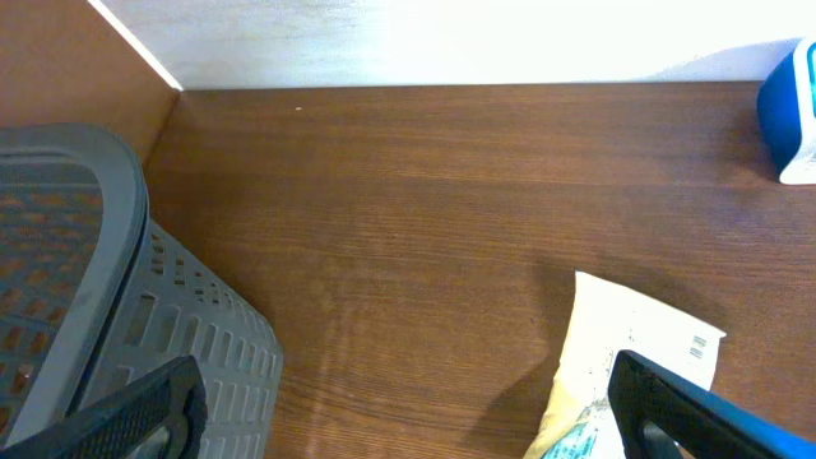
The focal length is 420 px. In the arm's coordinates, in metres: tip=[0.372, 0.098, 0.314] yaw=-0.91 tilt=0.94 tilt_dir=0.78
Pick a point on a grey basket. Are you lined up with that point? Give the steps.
Grey basket: at (89, 281)
Spot straight below the gripper: (467, 425)
Offset right in the image ~ -0.145 m
Offset up in the image ~ 0.046 m
Image right, in the arm's axes = (cos(yaw), sin(yaw)) = (cos(-0.91), sin(-0.91)) = (0.614, -0.790)
Image up, in the arm's axes = (-sin(yaw), cos(yaw)) = (0.790, 0.614)
Move = offset right * image right + offset up * image up = -0.145 * (0.614, -0.790) + 0.046 * (0.790, 0.614) = (-0.053, 0.143) m
New position = tip + move = (0.372, 0.098) + (-0.053, 0.143) = (0.319, 0.241) m
Length of the move = sqrt((-0.053)**2 + 0.143**2) = 0.153 m
Lined up (within 0.02 m)? 0.153 >= 0.02, so no
